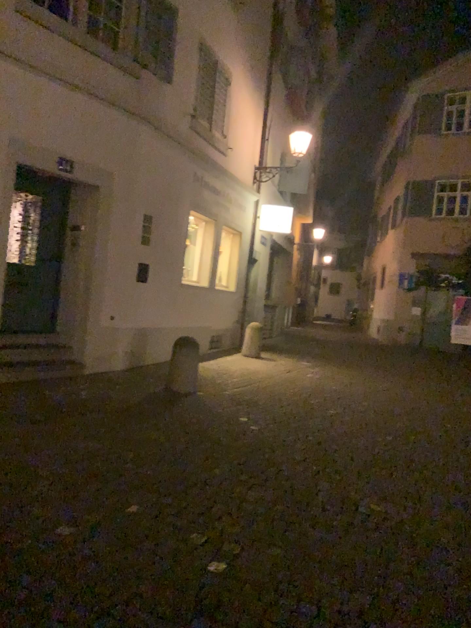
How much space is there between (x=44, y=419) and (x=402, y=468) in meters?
3.24

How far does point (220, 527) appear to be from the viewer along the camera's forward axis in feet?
10.5

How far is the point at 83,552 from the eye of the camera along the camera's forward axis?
2707 mm

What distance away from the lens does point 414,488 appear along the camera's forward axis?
14.1 ft

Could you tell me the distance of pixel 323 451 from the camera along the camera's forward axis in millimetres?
4938

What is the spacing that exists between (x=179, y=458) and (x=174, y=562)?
148cm

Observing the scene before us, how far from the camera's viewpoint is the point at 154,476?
150 inches

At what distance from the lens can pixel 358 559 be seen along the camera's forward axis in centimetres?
305

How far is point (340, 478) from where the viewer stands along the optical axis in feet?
14.2

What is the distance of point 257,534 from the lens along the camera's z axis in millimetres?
3168

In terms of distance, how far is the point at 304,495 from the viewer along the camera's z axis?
3875mm

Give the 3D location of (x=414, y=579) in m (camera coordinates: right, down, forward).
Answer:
(1.00, 1.51, 2.92)

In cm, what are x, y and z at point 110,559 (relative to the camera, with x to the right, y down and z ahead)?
(-63, 128, 268)

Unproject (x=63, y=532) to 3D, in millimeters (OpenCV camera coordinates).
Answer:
(-928, 1223, 2854)
